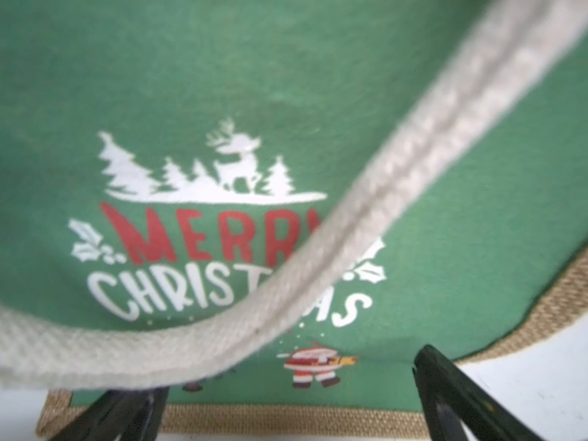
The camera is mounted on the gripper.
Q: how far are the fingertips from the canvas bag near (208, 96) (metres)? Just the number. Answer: 0.09
